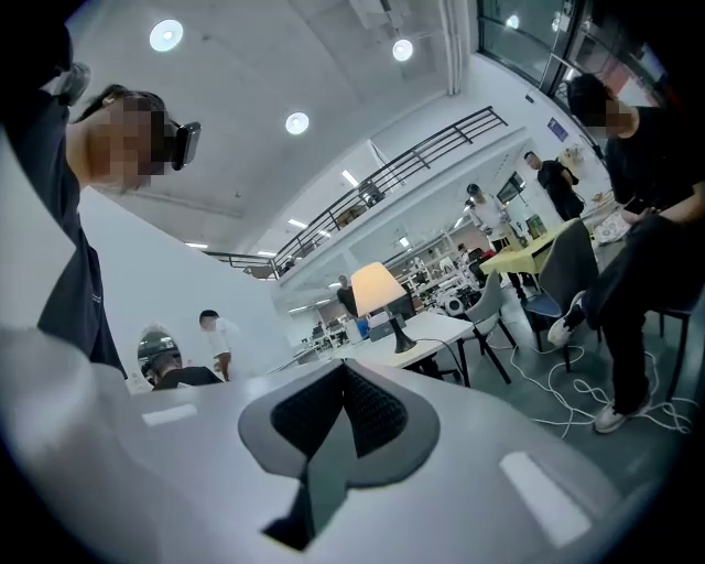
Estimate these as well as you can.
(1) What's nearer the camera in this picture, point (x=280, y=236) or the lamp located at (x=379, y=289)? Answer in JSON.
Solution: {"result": "lamp located at (x=379, y=289)"}
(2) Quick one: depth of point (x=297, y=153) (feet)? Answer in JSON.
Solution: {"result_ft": 12.6}
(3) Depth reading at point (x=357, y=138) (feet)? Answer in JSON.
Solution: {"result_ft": 12.7}
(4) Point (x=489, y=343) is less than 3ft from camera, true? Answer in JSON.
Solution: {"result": false}
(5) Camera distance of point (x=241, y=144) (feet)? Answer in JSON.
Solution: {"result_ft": 10.1}
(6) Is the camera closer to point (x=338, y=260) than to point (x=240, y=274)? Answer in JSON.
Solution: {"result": false}
